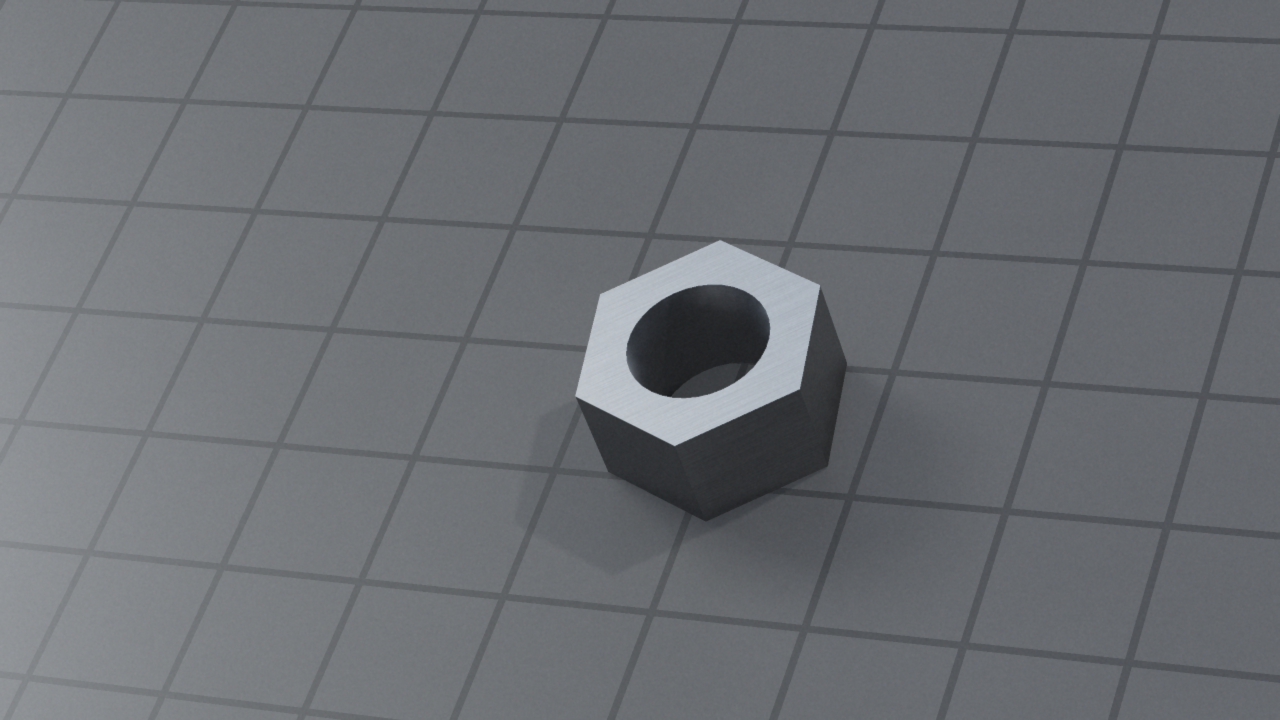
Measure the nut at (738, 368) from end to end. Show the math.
True size ≈ 4.4 cm
Edge pixels: (592, 435), (833, 326)
Apparent size = √((833 − 592)² + (435 − 326)²) = 265 px
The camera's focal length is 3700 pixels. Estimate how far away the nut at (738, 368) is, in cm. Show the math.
Depth = focal length × true size / apparent size = 3700 × 4.4 / 265 = 61.4 cm
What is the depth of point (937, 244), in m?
0.638
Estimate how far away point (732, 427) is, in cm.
59.8
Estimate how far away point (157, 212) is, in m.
0.697
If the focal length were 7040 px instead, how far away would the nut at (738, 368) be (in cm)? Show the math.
Depth = focal length × true size / apparent size = 7040 × 4.4 / 265 = 116.9 cm
